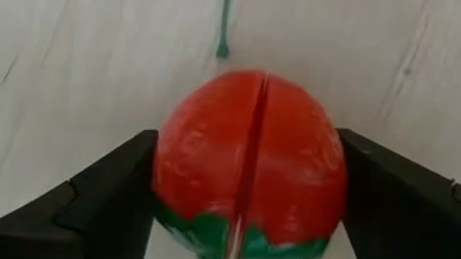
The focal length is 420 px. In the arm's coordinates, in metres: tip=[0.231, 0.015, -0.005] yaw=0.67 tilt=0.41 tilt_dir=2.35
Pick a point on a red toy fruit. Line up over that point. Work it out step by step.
Red toy fruit: pixel (250, 176)
Where the gripper would land: (237, 150)
Offset right in the image ≈ 0.002 m
Offset up in the image ≈ -0.001 m
Image right, in the arm's axes = (cos(yaw), sin(yaw)) = (cos(0.67), sin(0.67)) = (0.784, 0.621)
Image up, in the arm's axes = (-sin(yaw), cos(yaw)) = (-0.621, 0.784)
Move = offset right · image right + offset up · image up = 0.002 · (0.784, 0.621) + (-0.001) · (-0.621, 0.784) = (0.002, 0.000) m
New position = tip + move = (0.231, 0.015) + (0.002, 0.000) = (0.233, 0.015) m
Distance to move = √(0.002² + 0.000²) = 0.002 m
Lined up before the move (within 0.02 m)? 0.002 < 0.02, so yes
